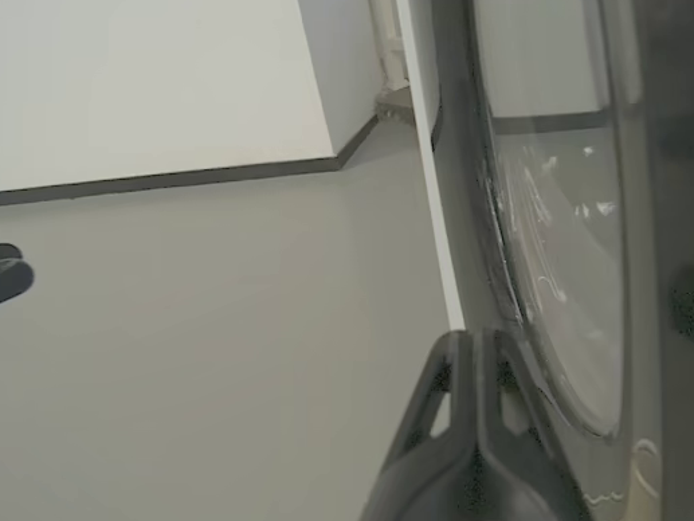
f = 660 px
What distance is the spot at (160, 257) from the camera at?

approx. 136.9 centimeters

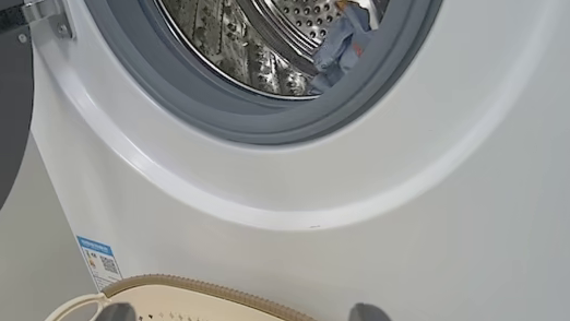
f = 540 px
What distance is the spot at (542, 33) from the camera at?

approx. 33.2 centimeters

